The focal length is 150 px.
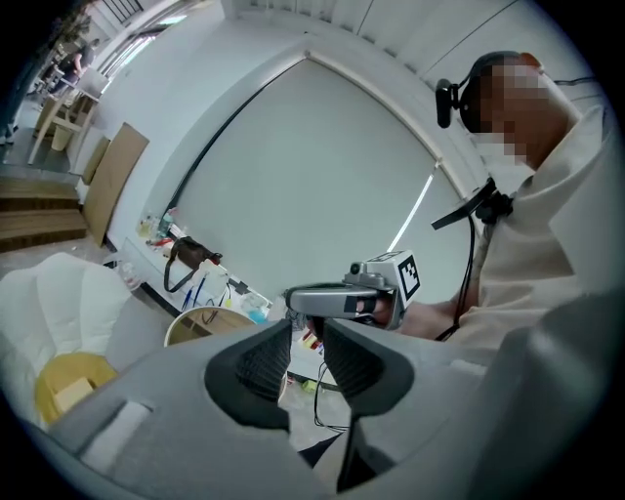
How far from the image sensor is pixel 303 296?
0.146m

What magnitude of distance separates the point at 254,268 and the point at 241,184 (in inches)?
25.93

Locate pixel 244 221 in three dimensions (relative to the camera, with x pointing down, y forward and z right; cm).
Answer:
(-19.8, 105.5, -49.9)

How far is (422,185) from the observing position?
118.4 cm

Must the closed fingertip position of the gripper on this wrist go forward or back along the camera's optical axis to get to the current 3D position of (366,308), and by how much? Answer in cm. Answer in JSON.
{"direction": "forward", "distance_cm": 5.4}

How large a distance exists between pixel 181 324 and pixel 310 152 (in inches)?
54.92

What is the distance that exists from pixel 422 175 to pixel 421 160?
0.160 m

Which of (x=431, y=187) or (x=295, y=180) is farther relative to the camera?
(x=431, y=187)

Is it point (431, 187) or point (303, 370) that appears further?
point (431, 187)

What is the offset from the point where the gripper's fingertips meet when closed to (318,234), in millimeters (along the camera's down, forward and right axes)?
(-148, 1008, 56)

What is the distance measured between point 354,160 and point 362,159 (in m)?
0.074

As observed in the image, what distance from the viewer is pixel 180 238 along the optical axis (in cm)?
89.0

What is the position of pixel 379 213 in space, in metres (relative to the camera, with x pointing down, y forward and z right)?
(-0.285, 1.156, 0.579)

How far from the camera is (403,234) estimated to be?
1213 millimetres

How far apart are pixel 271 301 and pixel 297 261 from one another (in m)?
0.398

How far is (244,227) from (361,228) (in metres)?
0.920

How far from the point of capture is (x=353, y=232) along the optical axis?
3.761 ft

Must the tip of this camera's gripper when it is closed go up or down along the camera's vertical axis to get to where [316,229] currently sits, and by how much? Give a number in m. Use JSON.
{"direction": "up", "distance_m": 0.185}

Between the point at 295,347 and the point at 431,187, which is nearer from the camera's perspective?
the point at 295,347

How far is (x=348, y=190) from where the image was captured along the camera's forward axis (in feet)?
3.616

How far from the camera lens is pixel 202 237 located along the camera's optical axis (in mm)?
1041

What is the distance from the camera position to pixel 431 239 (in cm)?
126.5

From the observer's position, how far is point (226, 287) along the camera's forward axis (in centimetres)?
91.9

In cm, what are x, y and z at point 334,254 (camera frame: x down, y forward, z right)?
(5.7, 114.9, 18.9)

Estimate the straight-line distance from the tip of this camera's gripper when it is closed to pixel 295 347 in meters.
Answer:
1.178
